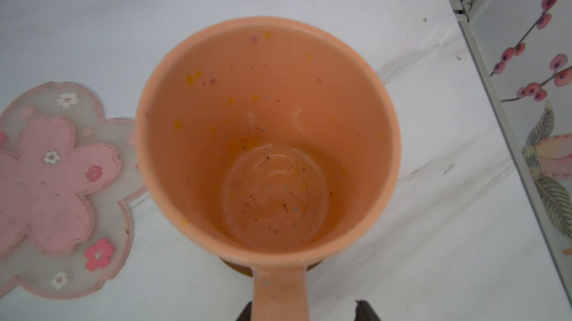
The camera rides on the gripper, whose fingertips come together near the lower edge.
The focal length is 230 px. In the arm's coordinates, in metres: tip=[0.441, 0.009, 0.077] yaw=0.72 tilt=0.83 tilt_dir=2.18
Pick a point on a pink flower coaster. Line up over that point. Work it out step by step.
Pink flower coaster: at (52, 186)
Spot straight below the gripper: (303, 315)
Error right in the image ≈ -0.166 m
Error up in the image ≈ 0.070 m
Image right, in the arm's axes = (cos(yaw), sin(yaw)) = (cos(0.72), sin(0.72)) = (0.752, 0.659)
Image up, in the arm's axes = (-sin(yaw), cos(yaw)) = (-0.659, 0.752)
Move = error right · image right + error up · image up = -0.166 · (0.752, 0.659) + 0.070 · (-0.659, 0.752) = (-0.171, -0.057) m
New position = tip + move = (0.441, 0.009) + (-0.171, -0.057) = (0.270, -0.048) m
Length of the move = √((-0.171)² + (-0.057)²) = 0.180 m
Lined up already (within 0.02 m)? 0.180 ≥ 0.02, so no
